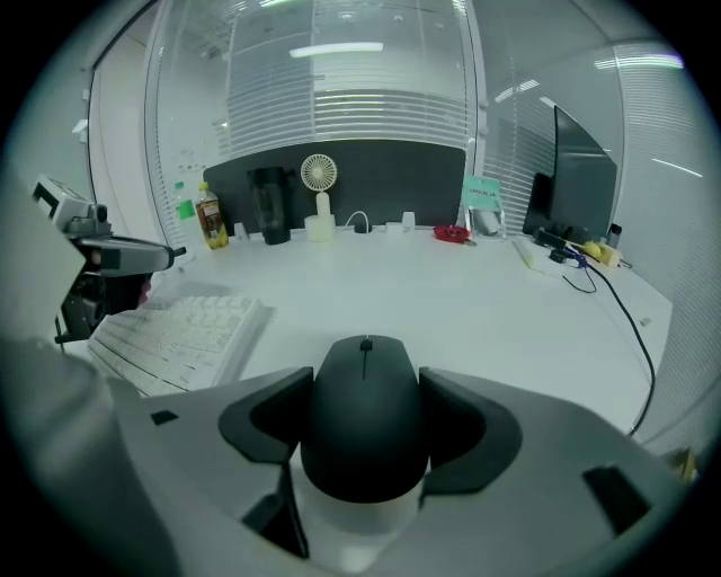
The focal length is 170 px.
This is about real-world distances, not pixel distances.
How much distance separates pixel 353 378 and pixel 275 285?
0.218 meters

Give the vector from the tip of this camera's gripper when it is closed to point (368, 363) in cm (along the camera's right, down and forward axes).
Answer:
(1.0, -0.4, -0.3)

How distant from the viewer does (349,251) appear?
0.361 m

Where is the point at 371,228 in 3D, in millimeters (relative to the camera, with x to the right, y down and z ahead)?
(22, -173, 484)

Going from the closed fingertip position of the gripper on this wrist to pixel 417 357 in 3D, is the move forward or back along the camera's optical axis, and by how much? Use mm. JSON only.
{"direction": "forward", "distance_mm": 38}

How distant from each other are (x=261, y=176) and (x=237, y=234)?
24.8cm

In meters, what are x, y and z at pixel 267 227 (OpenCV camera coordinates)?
(-0.249, -0.156, 0.395)

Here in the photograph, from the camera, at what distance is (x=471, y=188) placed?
0.424 m

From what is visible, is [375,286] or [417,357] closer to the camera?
[417,357]

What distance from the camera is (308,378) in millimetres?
98

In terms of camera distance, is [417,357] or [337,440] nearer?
[337,440]

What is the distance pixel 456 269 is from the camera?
0.286 m

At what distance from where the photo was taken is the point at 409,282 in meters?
0.253

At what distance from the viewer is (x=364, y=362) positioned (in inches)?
4.09

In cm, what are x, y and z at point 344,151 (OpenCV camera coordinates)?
(-5.1, -35.2, 37.3)

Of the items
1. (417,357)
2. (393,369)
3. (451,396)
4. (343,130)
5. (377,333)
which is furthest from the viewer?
(343,130)

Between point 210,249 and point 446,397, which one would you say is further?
point 210,249

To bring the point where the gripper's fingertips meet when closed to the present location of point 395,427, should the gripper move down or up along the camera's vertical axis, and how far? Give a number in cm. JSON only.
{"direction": "down", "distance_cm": 2.2}

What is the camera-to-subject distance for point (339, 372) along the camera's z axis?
3.92 inches

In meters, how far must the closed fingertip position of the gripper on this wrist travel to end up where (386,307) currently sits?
0.111

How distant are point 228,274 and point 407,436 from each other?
0.387 m

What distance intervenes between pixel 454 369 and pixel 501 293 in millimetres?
173

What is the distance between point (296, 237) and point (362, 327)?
0.395 meters

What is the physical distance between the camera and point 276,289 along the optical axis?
247mm

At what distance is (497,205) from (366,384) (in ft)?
2.088

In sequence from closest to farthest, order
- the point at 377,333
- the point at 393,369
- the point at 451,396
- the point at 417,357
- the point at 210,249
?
1. the point at 451,396
2. the point at 393,369
3. the point at 417,357
4. the point at 377,333
5. the point at 210,249

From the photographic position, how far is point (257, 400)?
6.1cm
